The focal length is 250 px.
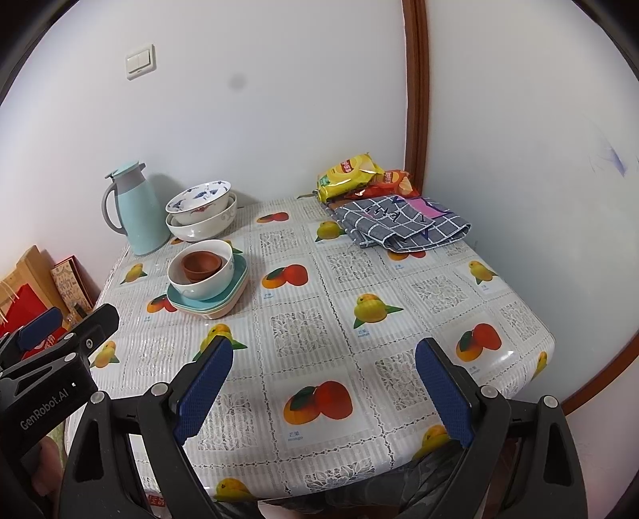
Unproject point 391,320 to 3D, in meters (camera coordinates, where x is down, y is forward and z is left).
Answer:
(0.072, 0.359, -0.101)

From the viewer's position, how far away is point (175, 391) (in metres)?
0.069

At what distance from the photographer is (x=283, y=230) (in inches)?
22.12

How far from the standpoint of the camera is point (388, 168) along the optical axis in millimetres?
775

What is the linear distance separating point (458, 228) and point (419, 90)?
0.488 metres

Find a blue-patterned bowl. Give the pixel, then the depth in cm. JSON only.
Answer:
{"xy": [200, 198], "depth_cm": 60.5}

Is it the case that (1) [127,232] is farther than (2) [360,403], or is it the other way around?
(1) [127,232]

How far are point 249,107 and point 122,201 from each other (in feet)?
1.349

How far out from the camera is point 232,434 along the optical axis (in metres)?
0.234

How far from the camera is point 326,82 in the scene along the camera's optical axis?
0.545 m

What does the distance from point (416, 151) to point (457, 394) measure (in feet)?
2.720

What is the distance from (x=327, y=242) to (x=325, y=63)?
1.720 ft

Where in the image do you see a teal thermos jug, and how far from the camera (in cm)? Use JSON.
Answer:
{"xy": [138, 210], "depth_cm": 46.8}

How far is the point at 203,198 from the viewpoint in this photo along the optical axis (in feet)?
1.996

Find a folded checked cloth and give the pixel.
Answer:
(399, 226)

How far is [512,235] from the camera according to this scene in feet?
1.552

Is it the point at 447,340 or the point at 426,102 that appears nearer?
the point at 447,340

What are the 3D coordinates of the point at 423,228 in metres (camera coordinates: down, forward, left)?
(-0.092, 0.488, -0.210)

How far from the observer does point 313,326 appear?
35.8 centimetres

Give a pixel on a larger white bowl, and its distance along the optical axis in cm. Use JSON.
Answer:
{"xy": [208, 226], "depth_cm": 50.4}

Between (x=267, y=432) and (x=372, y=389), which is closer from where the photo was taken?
(x=267, y=432)
